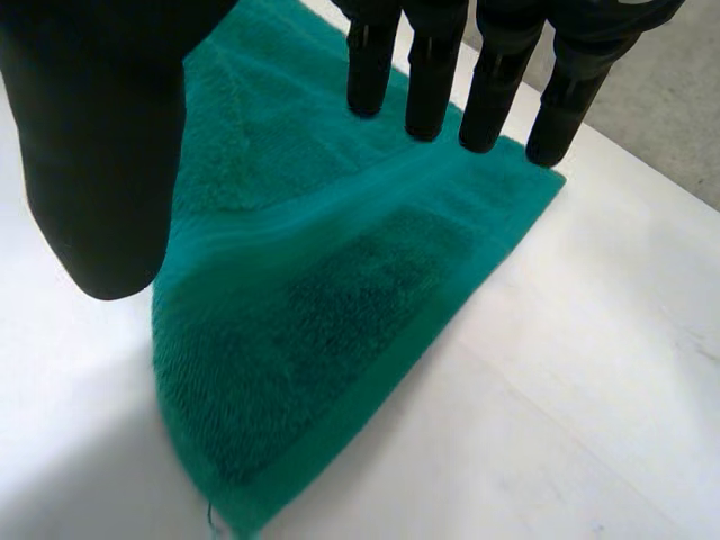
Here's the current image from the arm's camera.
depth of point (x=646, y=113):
583 mm
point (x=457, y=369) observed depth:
207 mm
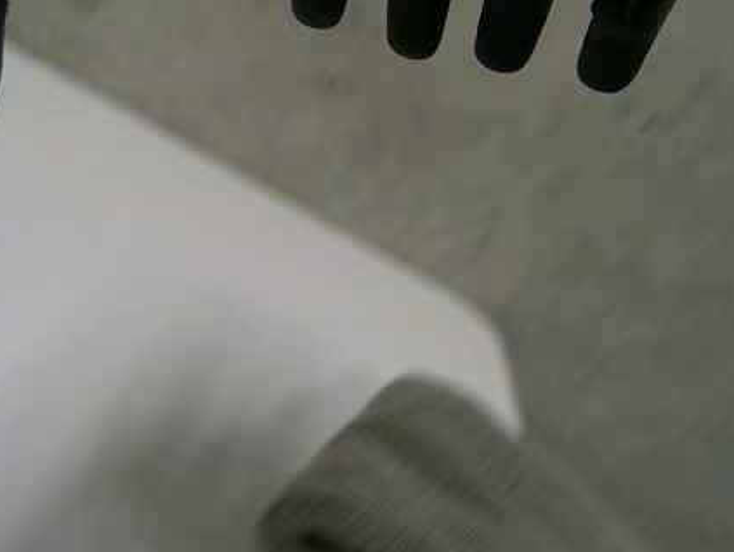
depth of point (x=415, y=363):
497 mm
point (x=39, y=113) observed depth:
481 mm
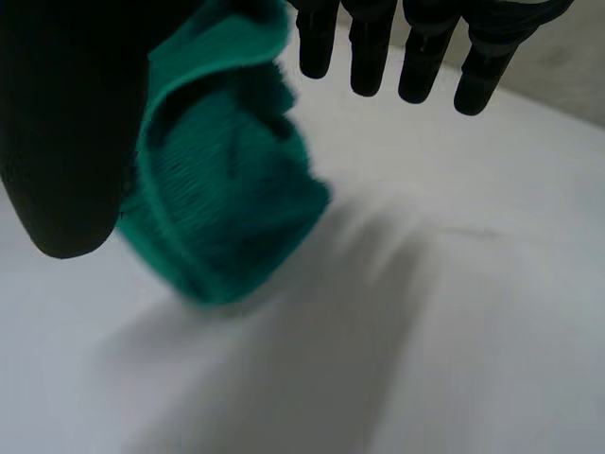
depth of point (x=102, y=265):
223 mm
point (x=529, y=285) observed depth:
232 mm
